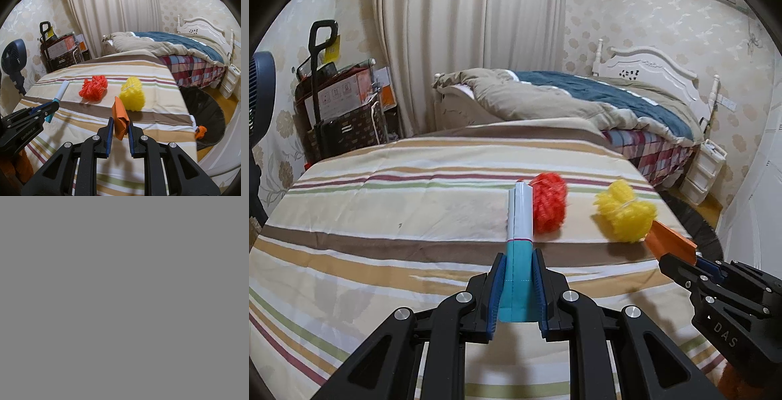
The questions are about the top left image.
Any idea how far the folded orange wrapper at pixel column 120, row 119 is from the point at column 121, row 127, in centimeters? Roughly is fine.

1 centimeter

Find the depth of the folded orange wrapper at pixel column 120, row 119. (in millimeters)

101 millimeters

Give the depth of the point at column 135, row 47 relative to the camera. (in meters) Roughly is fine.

0.46 meters

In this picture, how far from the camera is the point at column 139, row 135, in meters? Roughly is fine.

0.08 meters

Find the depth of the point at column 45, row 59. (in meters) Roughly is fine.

0.89 meters

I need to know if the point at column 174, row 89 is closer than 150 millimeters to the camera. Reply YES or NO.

NO

